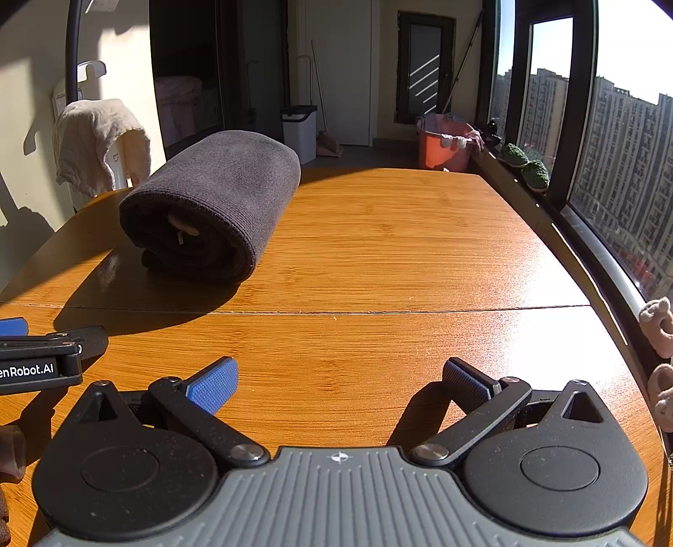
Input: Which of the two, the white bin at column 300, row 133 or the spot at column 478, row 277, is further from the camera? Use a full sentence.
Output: Between the white bin at column 300, row 133 and the spot at column 478, row 277, the one lying at greater depth is the white bin at column 300, row 133.
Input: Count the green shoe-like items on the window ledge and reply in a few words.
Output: Two
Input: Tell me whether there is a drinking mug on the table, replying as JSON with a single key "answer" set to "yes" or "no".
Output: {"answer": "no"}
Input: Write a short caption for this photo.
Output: Rolled grey towel on a sunlit wooden table
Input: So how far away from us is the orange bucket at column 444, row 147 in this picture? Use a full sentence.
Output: From the viewpoint of this photo, the orange bucket at column 444, row 147 is 1.75 meters away.
